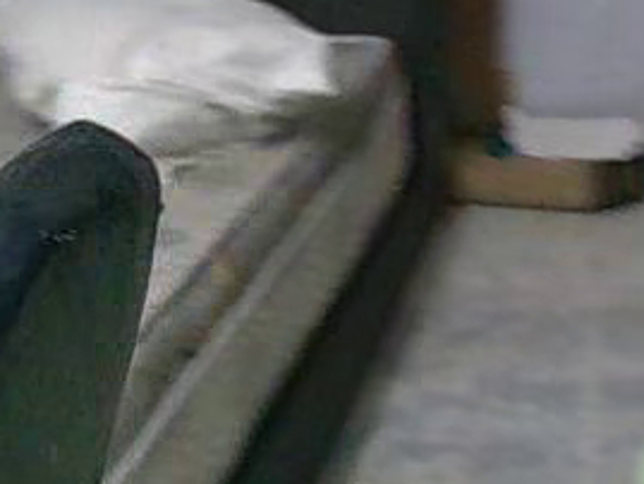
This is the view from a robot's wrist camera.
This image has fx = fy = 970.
* **depth order the spot at pixel column 202, row 56 vs the spot at pixel column 180, row 250 - farther:** The spot at pixel column 202, row 56.
* **the spot at pixel column 94, row 152 depth from viewpoint:** 9.4 centimeters.
* **the spot at pixel column 113, row 204 distance from lens:** 8.9 centimeters.
* **viewer distance to the spot at pixel column 286, row 94:** 106.8 centimeters.
